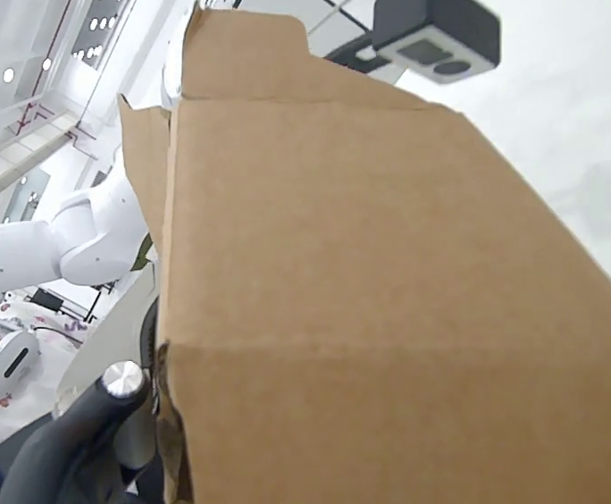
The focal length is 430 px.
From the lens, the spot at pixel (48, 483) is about 6 cm away.
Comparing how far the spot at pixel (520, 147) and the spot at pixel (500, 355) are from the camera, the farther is the spot at pixel (520, 147).
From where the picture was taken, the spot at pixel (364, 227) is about 9 cm away.
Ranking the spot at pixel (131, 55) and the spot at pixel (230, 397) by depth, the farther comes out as the spot at pixel (131, 55).
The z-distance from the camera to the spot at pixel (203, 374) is 6 cm.
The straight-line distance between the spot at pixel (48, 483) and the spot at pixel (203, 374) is 3 cm.
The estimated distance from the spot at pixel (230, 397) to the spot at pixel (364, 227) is 4 cm.
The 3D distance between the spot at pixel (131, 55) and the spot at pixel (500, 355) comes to 576 cm.
